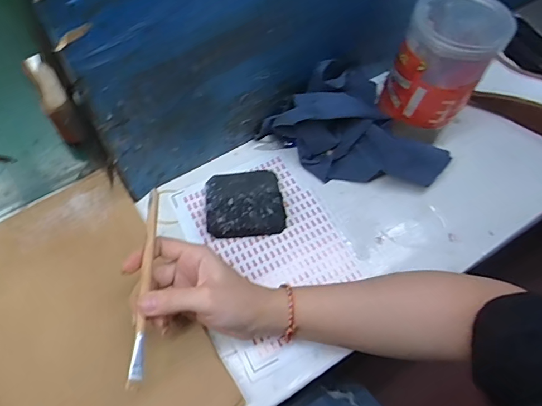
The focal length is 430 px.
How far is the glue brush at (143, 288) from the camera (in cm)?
36.1
